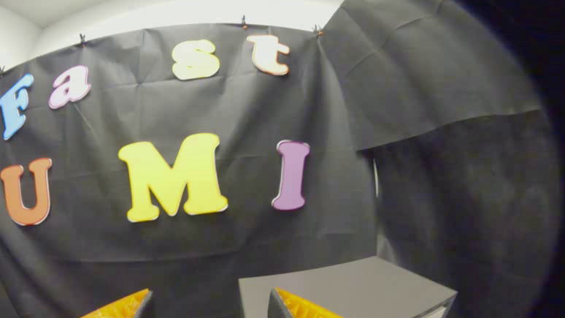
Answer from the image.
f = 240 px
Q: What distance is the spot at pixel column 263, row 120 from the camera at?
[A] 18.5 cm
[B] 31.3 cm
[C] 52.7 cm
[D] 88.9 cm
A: [D]
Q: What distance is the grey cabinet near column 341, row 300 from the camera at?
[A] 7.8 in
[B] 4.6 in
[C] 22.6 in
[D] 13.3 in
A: [D]
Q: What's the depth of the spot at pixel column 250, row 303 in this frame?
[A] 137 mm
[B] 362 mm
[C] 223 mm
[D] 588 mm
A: [B]
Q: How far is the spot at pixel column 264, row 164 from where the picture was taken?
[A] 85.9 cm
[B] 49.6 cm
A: [A]
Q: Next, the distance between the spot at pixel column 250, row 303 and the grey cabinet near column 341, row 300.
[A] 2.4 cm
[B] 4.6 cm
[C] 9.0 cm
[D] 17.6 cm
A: [D]
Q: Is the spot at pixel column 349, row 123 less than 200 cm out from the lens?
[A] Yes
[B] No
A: [A]
